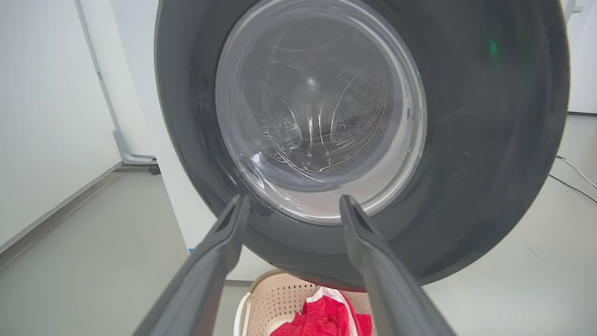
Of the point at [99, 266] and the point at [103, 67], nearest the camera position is the point at [99, 266].
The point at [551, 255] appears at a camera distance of 25.9 inches.
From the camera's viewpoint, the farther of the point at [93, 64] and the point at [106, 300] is the point at [93, 64].
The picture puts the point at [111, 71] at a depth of 32.5 inches.
